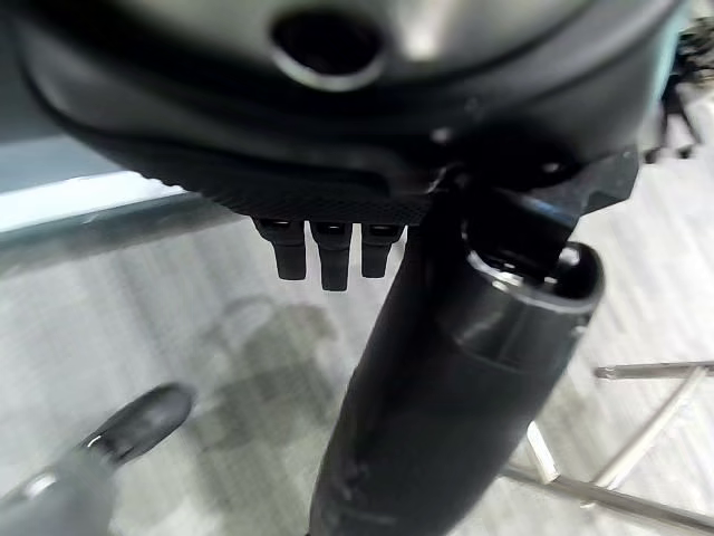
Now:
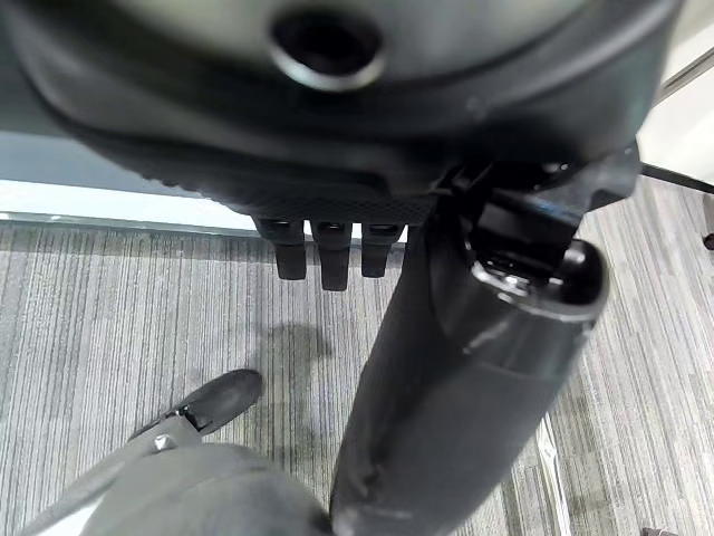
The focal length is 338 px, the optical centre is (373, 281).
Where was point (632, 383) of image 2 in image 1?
hidden
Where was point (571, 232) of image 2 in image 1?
on the gripper
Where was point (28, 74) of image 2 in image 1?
on the gripper
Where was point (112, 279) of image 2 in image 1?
out of view
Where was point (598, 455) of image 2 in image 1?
hidden
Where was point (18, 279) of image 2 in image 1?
out of view
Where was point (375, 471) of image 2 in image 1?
on the gripper
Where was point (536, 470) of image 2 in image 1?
hidden
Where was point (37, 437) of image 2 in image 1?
out of view
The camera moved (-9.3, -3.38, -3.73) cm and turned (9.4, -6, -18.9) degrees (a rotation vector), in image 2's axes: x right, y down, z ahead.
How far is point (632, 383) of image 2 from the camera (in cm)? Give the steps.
Match in image 1: hidden, so can't triangulate
Depth by eye: about 91.8 cm
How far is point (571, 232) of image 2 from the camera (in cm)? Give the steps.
Match in image 1: it moves with the camera, so can't triangulate
Depth by eye: about 6.1 cm
